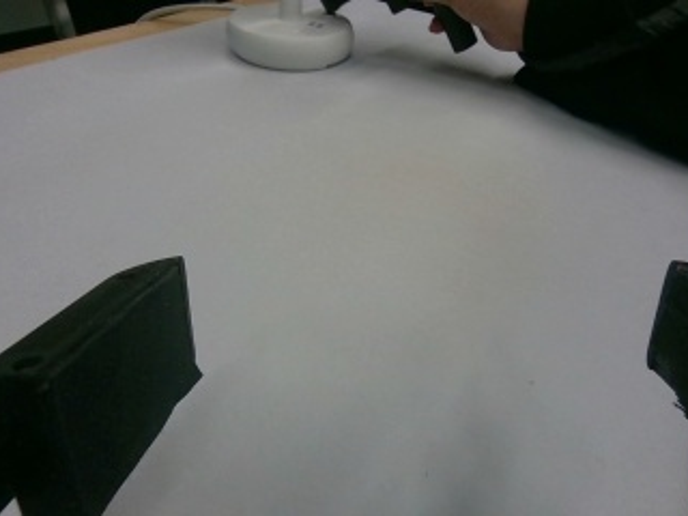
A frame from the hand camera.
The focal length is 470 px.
The spot at (177, 91) appears at a camera distance of 37.6 cm.
The z-distance from the camera to the spot at (1, 153) is 29.5 cm.
For the spot at (222, 39) versus the spot at (11, 486), closer to the camera is the spot at (11, 486).
